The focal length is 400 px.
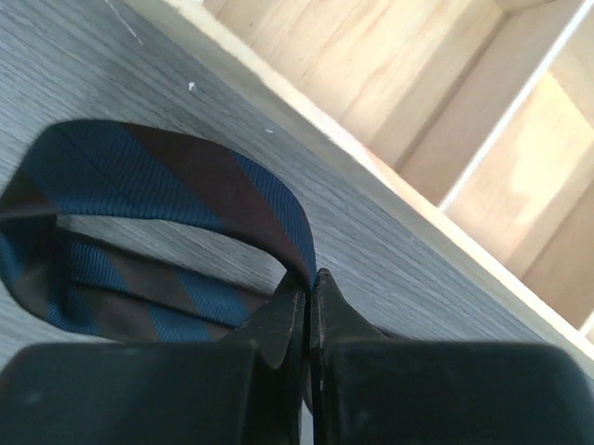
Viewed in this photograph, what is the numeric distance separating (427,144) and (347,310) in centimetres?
11.4

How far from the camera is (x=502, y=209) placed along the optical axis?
21.5cm

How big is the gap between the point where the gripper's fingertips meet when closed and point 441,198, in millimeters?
60

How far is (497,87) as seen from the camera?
166 millimetres

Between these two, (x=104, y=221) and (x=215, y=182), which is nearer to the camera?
(x=215, y=182)

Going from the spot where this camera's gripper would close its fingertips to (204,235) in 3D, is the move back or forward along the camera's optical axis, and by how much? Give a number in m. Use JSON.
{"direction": "forward", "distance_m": 0.030}

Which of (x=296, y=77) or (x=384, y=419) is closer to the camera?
(x=384, y=419)

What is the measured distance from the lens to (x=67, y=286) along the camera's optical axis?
16.2 cm

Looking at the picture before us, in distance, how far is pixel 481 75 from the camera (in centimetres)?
18.1

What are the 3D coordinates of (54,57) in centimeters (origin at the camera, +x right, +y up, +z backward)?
(-8.9, 6.1, -15.1)

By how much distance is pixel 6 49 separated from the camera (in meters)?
0.147

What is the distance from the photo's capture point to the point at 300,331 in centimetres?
8.9

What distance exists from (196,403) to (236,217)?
9.0 cm

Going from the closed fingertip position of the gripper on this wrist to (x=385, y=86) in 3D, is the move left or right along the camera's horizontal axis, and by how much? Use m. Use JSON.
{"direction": "right", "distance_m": 0.037}

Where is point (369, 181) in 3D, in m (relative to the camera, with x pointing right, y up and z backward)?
(0.029, 0.016, -0.157)

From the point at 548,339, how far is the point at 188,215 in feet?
0.739

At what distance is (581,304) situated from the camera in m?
0.193

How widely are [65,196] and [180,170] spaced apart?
0.100 feet

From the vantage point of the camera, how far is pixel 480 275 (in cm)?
18.7

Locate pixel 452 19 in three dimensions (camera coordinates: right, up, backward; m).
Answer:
(0.073, 0.095, -0.184)

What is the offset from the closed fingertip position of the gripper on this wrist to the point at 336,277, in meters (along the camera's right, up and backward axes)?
(0.016, -0.008, -0.051)

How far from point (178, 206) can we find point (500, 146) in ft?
0.563

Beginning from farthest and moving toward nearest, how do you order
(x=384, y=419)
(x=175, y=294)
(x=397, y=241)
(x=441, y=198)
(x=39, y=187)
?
(x=397, y=241) > (x=175, y=294) > (x=441, y=198) > (x=39, y=187) > (x=384, y=419)

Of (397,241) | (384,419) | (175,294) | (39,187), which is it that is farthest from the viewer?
(397,241)

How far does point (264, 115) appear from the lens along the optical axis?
174mm

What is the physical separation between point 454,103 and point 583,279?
0.374ft

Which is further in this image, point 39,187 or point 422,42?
point 422,42
